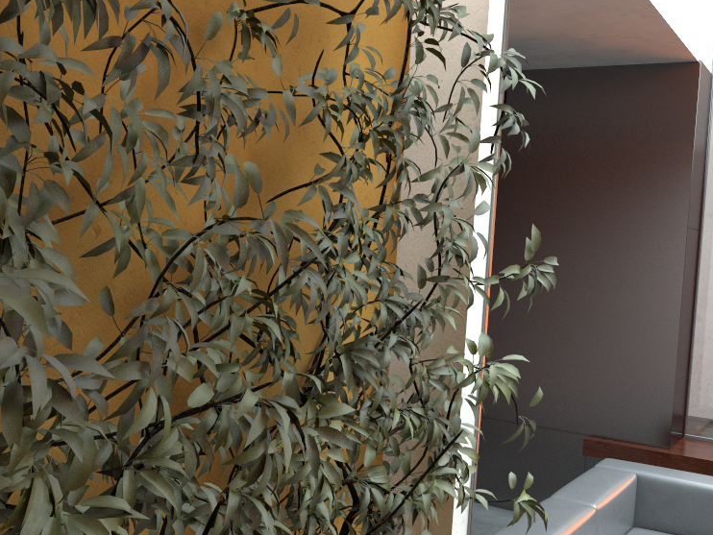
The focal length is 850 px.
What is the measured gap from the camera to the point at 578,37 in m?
4.84

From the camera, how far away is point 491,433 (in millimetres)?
5862

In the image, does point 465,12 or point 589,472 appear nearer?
point 465,12

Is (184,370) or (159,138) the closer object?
(184,370)

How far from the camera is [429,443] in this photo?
7.07 ft

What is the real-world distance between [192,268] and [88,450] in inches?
21.5

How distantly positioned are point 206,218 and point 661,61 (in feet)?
14.2

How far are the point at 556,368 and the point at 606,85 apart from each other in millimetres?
1867

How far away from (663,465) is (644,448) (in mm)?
153

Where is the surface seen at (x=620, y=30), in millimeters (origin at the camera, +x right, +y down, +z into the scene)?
(1435, -1290, 4621)

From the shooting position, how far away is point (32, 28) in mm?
1473

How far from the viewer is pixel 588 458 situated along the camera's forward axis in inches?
217

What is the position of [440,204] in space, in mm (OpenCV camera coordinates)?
(207, -156, 2095)

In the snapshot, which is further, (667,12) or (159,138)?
(667,12)

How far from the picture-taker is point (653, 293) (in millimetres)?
5296

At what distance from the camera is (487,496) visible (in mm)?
5870

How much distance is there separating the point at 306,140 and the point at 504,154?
1.87ft

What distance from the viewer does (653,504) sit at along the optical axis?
433cm

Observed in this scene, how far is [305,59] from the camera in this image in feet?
7.05

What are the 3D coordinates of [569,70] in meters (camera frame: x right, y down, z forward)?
(1.40, -1.30, 5.60)

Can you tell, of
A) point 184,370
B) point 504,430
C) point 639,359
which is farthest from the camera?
point 504,430

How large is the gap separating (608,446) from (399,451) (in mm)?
3306

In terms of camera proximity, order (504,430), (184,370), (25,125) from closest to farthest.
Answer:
(25,125) < (184,370) < (504,430)
